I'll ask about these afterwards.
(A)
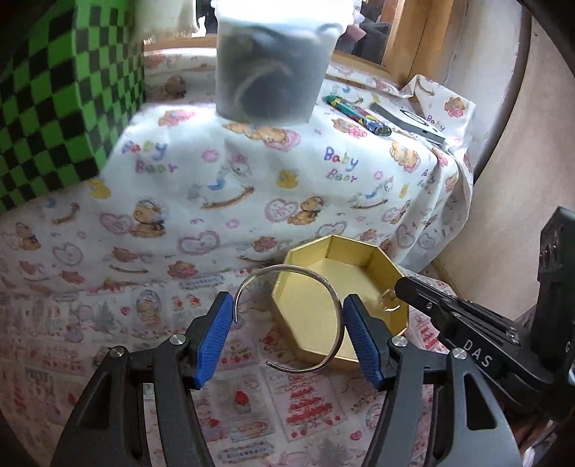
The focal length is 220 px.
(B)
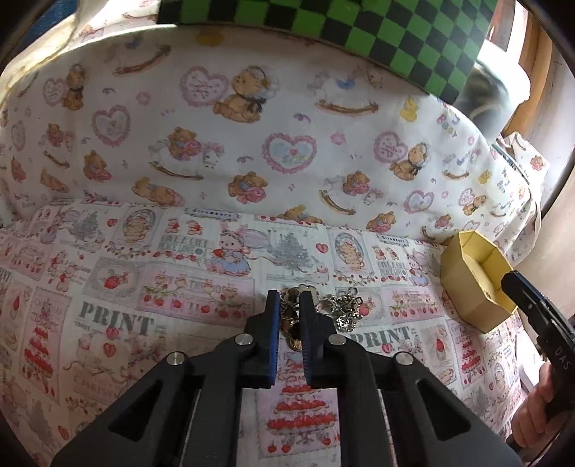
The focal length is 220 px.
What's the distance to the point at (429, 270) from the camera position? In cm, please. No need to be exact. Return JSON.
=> {"estimate_cm": 20}
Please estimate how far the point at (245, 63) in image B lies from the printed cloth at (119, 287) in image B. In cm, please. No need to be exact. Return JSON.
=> {"estimate_cm": 15}
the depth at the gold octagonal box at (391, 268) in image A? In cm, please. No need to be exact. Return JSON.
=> {"estimate_cm": 20}
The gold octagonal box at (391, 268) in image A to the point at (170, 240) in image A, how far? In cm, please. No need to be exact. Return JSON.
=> {"estimate_cm": 20}
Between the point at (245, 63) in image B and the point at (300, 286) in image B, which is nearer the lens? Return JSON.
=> {"estimate": "point at (245, 63) in image B"}
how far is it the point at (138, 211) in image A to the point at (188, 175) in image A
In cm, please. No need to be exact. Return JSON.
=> {"estimate_cm": 5}
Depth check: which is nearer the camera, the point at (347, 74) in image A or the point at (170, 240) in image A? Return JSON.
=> {"estimate": "point at (170, 240) in image A"}
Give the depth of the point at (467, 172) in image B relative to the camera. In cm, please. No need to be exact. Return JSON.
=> {"estimate_cm": 15}
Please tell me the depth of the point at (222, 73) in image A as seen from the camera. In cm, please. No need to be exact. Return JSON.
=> {"estimate_cm": 11}
